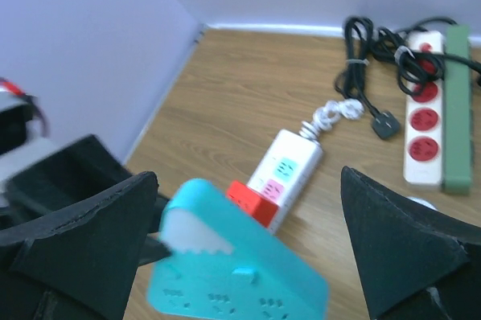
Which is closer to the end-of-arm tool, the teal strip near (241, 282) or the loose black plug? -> The teal strip is the nearer one.
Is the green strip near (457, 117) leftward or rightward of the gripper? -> That's right.
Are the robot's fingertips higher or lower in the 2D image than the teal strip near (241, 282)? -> In the 2D image, the robot's fingertips appear higher than the teal strip near (241, 282).
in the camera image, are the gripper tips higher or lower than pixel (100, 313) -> The gripper tips are higher in the camera image.
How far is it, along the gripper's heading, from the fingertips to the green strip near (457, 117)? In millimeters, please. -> Around 195 millimeters forward.
